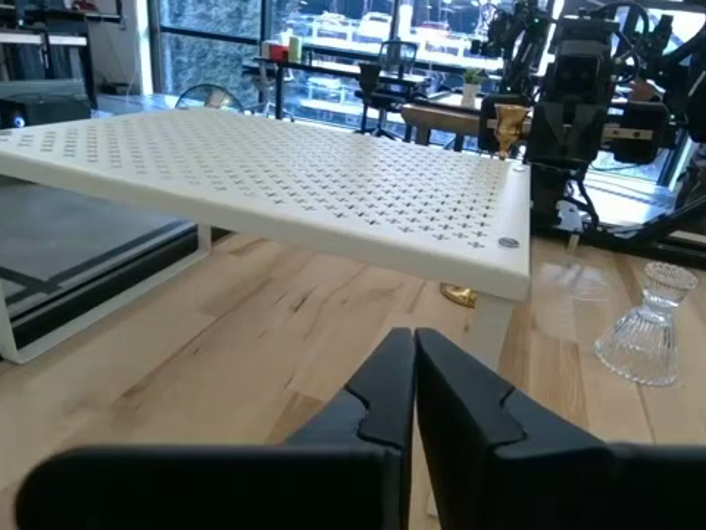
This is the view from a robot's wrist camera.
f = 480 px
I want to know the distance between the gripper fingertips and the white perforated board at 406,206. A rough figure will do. 16 cm
